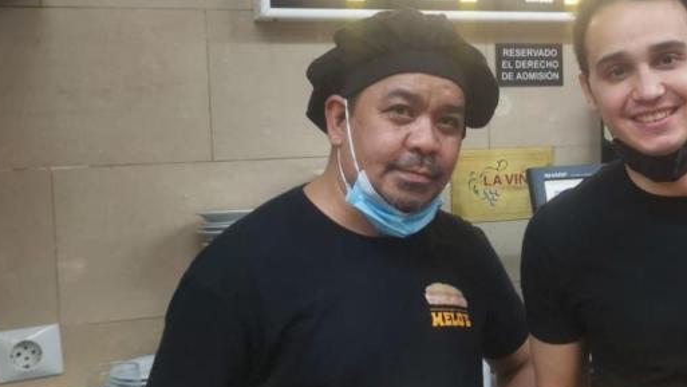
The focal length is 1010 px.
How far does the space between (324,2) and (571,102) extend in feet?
2.22

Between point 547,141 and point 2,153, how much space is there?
125 cm

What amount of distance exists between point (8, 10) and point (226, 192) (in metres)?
0.57

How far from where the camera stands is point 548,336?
146 cm

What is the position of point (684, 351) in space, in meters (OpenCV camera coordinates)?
(0.47, 0.22, 1.33)

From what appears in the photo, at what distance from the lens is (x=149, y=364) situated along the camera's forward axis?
2197 mm

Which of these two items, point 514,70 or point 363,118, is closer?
point 363,118

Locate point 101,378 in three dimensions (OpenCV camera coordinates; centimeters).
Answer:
(-52, 40, 226)

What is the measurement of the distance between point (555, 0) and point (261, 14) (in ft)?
2.38

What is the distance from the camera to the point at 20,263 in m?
2.21

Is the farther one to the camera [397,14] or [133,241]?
[133,241]

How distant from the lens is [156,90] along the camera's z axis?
2278 mm

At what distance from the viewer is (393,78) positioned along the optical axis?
4.70 feet

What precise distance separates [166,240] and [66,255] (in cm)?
21

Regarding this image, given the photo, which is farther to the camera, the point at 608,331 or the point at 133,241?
the point at 133,241

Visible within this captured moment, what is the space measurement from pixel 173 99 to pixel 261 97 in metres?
0.19

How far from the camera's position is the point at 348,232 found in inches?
57.6

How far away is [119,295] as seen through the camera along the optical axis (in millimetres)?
2269

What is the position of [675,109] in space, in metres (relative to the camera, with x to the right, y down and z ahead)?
(0.44, -0.11, 1.32)

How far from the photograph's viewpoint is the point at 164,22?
228cm

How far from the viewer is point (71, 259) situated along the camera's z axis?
88.2 inches
